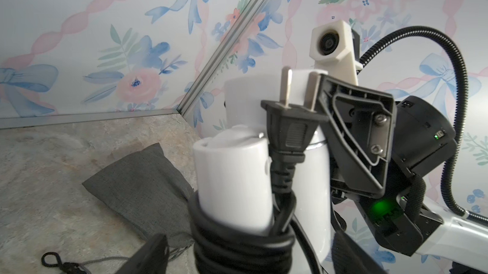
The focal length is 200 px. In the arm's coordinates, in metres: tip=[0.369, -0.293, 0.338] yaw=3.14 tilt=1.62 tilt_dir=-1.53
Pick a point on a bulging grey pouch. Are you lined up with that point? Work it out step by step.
Bulging grey pouch: at (141, 189)
Going straight down, the gripper lands at: (251, 240)
Gap right in the picture ≈ -0.056 m
Gap up in the picture ≈ 0.246 m
Picture right, in the arm's axes = (cos(yaw), sin(yaw)) = (cos(3.14), sin(3.14)) = (-1.000, 0.002)
Picture up, in the arm's axes = (-sin(yaw), cos(yaw)) = (-0.002, -1.000)
Move = gap right × picture right + gap up × picture up = -0.056 × (-1.000, 0.002) + 0.246 × (-0.002, -1.000) = (0.056, -0.246) m
New position = tip + move = (0.369, -0.293) + (0.056, -0.246) = (0.425, -0.539) m
Length of the move = √(0.056² + (-0.246)²) = 0.252 m
Lined up (within 0.02 m)? 0.252 ≥ 0.02, so no
